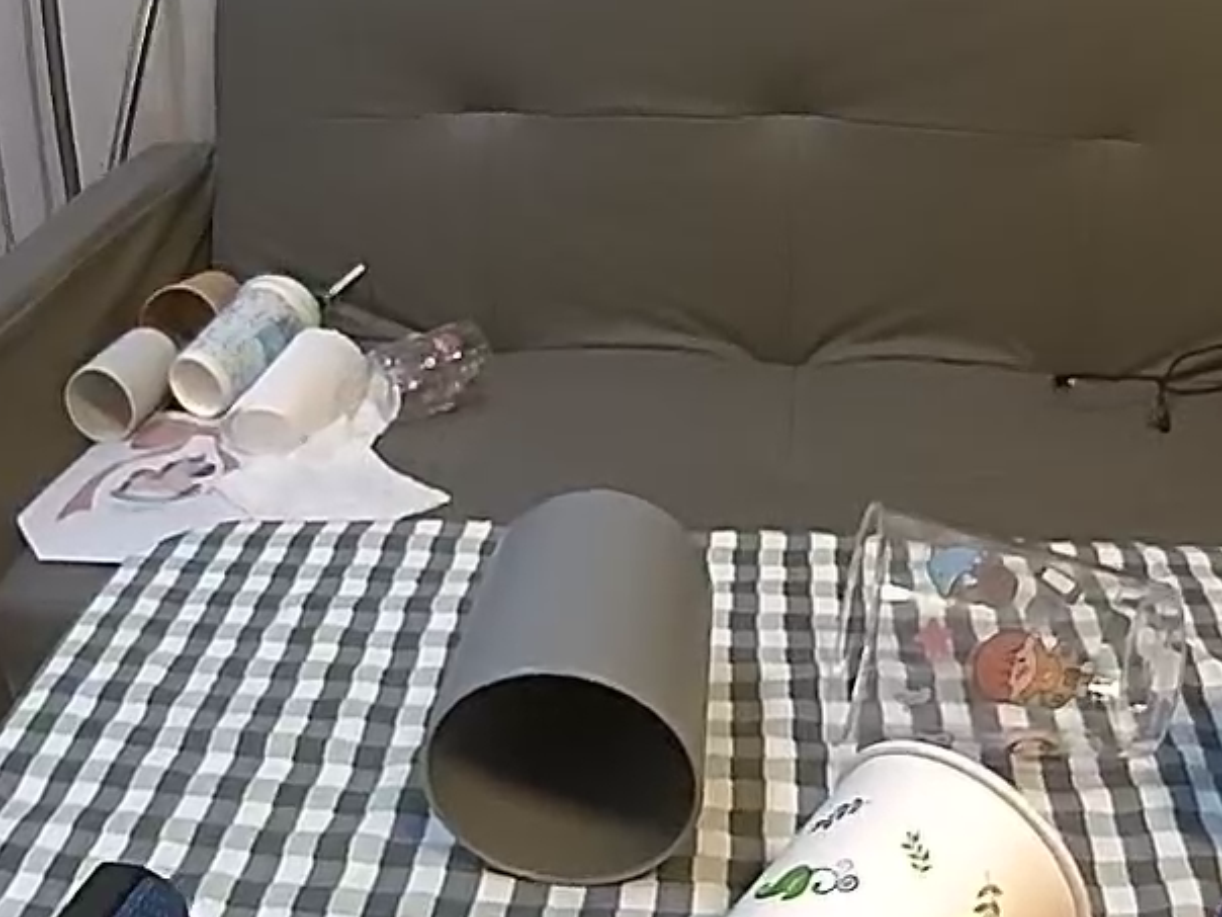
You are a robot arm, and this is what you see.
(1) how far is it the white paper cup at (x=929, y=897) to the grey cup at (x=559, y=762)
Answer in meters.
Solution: 0.141 meters.
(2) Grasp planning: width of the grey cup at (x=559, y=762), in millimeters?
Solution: 64 millimeters.
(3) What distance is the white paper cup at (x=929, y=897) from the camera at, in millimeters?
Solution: 238 millimeters.
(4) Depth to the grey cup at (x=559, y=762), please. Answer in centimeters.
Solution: 35.1 centimeters.
